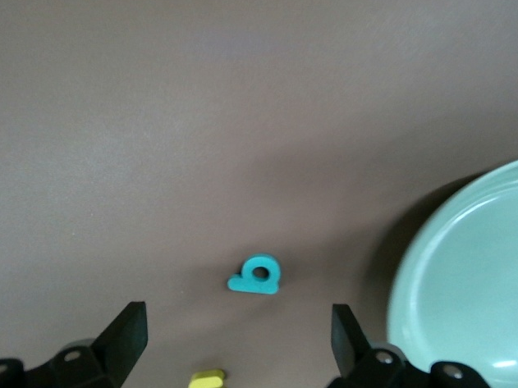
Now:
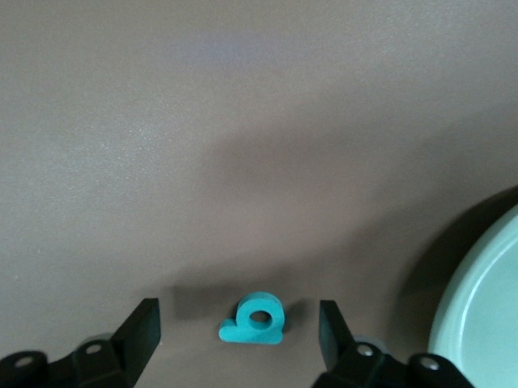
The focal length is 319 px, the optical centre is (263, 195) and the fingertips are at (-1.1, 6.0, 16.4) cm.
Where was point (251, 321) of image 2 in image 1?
[253, 275]
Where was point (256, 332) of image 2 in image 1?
[257, 284]
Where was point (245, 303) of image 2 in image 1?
[249, 260]
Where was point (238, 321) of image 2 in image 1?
[243, 274]
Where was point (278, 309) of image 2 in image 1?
[275, 266]
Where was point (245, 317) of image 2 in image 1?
[249, 272]
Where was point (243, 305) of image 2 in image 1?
[247, 262]
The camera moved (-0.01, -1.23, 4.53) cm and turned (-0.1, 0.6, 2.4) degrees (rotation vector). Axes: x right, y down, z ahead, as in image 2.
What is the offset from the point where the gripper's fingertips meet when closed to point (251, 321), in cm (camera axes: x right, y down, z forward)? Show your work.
Same point in image 1: (253, 275)
Lens distortion: small
With the camera's turn undone = (253, 275) rotated by (0.1, -0.6, -2.4) degrees = (253, 275)
Parallax in y = 275 - 321 = -46 px
Pixels from centre = 275 - 195 = 80 px
Depth = (focal length · move down - pixels from centre · move ahead) / parallax = (319 · (-1.23) - 80 · 4.53) / (-46) = (-392.37 - 362.4) / (-46) = -754.77 / (-46) = 16.4 cm
Right of the camera = (x - centre x) · depth / focal length = (251 - 263) · 16.4 / 319 = -0.6 cm
Down from the camera = (y - centre y) · depth / focal length = (321 - 195) · 16.4 / 319 = 6.5 cm
From the fingertips = (right, down, depth) - fingertips = (-0.6, 6.5, 16.4) - (-1.1, 6.0, 16.4) = (0.5, 0.5, 0.0) cm
If I closed now, would that point be between the fingertips? yes
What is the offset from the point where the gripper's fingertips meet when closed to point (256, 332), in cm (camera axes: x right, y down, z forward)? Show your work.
Same point in image 1: (257, 284)
Lens distortion: small
With the camera's turn undone = (257, 284) rotated by (0.1, -0.6, -2.4) degrees = (257, 284)
Parallax in y = 284 - 332 = -48 px
Pixels from centre = 284 - 195 = 89 px
Depth = (focal length · move down - pixels from centre · move ahead) / parallax = (319 · (-1.23) - 89 · 4.53) / (-48) = (-392.37 - 403.17) / (-48) = -795.54 / (-48) = 16.6 cm
Right of the camera = (x - centre x) · depth / focal length = (256 - 263) · 16.6 / 319 = -0.4 cm
Down from the camera = (y - centre y) · depth / focal length = (332 - 195) · 16.6 / 319 = 7.1 cm
From the fingertips = (right, down, depth) - fingertips = (-0.4, 7.1, 16.6) - (-1.1, 6.0, 16.4) = (0.7, 1.1, 0.2) cm
If I closed now, would that point be between the fingertips? maybe
